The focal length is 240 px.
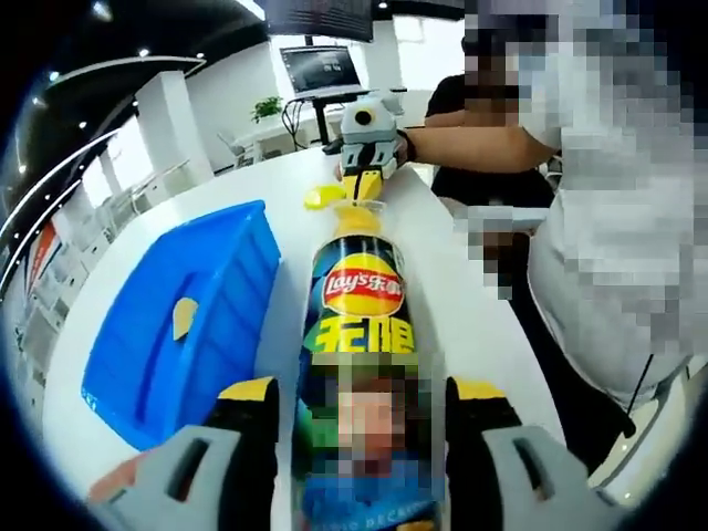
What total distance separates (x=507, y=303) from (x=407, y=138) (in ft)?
1.012

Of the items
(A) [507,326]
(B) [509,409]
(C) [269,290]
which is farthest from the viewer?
(C) [269,290]

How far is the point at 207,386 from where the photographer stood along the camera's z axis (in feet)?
0.320

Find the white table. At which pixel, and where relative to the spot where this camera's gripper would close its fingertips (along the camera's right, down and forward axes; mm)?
(476, 321), offset (92, -11, 39)

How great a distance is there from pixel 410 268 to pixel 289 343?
0.419ft

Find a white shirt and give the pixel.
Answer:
[614,254]

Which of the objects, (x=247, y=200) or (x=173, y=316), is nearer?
(x=173, y=316)

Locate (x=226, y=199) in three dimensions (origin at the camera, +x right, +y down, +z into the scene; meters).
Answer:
(-0.311, -0.162, 0.453)

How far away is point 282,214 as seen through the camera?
1.113 ft

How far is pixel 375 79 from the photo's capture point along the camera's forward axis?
3.153 meters

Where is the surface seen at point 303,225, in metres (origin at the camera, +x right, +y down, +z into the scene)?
(-0.078, -0.061, 0.303)

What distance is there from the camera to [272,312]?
200 millimetres

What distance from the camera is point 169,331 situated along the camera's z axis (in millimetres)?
191

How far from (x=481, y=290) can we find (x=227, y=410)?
7.81 inches

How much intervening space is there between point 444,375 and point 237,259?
0.167 metres

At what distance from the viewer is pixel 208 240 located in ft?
0.734

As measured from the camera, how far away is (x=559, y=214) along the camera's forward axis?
8.45 inches

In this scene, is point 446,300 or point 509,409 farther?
point 446,300

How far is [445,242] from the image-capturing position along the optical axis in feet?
0.774

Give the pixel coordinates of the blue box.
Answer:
[183,321]
